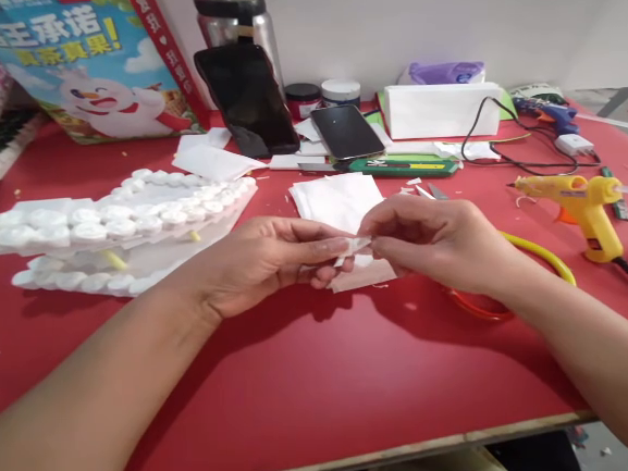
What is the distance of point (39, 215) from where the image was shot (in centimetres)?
28.0

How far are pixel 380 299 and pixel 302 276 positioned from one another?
73mm

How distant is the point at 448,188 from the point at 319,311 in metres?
0.237

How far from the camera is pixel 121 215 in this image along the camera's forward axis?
0.998 feet

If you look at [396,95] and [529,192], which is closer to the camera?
[529,192]

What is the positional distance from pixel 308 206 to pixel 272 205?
2.13 inches

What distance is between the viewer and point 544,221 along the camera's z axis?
1.094 feet

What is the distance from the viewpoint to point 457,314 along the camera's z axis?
0.277 metres

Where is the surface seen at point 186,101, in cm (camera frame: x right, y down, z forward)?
(-16.4, -23.5, 44.9)

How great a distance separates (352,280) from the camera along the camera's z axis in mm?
303

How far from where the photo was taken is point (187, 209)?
0.322 m

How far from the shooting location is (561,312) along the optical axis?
19.5 centimetres

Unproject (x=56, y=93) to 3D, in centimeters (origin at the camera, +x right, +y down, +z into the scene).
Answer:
(-28.4, -21.3, 40.1)

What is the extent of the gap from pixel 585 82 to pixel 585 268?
0.526 metres

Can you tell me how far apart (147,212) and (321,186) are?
0.171m

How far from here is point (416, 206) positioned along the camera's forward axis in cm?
21.6

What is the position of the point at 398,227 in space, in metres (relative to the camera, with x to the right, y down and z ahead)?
(0.067, -0.009, 0.254)

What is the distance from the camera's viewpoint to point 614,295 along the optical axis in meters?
0.271

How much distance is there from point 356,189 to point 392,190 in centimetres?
4.8
